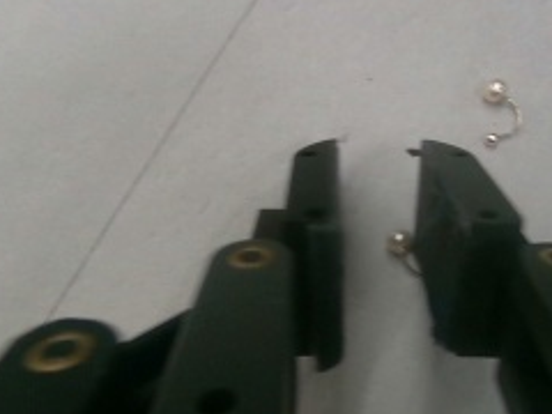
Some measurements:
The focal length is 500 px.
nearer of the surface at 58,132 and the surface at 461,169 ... The surface at 461,169.
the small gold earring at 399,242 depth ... 106 mm.
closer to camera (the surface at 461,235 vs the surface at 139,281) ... The surface at 461,235.
